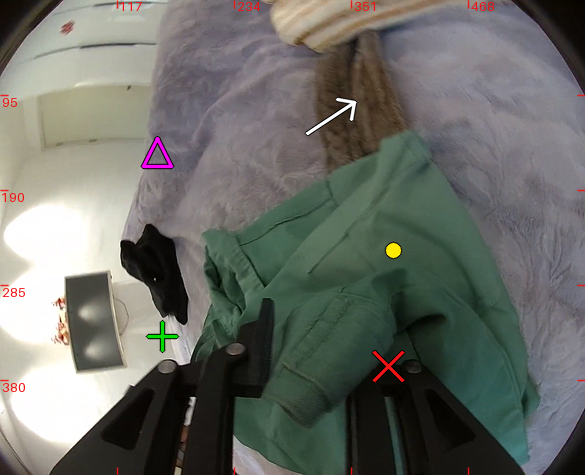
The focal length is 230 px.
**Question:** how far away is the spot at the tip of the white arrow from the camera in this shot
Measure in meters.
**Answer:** 0.134

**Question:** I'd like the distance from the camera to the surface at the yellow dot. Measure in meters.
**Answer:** 0.106

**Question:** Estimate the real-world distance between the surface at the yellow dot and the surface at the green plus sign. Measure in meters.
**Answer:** 1.637

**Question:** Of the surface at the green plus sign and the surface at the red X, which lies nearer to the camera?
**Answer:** surface at the red X

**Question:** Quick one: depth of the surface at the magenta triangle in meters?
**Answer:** 0.390

